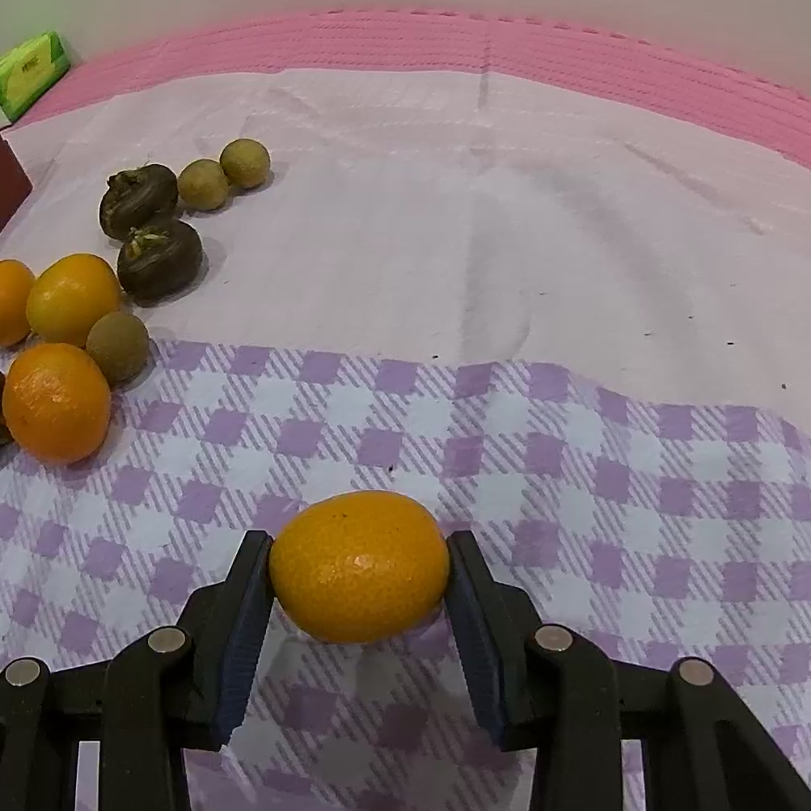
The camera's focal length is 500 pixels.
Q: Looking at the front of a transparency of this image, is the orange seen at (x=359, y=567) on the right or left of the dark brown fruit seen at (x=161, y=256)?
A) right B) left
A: A
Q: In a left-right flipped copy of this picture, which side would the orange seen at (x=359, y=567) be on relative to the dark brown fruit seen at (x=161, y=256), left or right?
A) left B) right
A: A
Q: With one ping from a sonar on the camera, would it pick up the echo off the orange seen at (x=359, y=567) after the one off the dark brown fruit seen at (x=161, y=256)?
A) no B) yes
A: A
